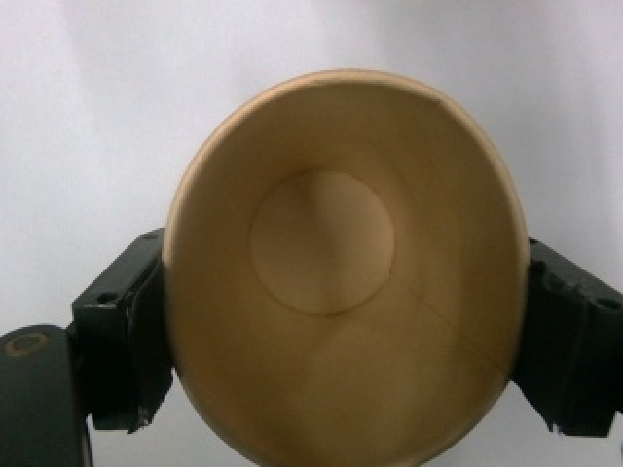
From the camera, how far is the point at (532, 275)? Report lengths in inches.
3.2 in
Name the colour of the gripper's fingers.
Black
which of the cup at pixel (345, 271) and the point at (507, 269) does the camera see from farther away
The cup at pixel (345, 271)
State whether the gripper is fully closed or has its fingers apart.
Open, with its fingers apart
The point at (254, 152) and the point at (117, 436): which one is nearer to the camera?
The point at (254, 152)
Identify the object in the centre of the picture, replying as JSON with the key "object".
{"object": "cup"}
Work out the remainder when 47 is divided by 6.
The remainder is 5.
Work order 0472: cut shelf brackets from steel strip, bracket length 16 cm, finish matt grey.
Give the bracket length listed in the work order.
16 cm
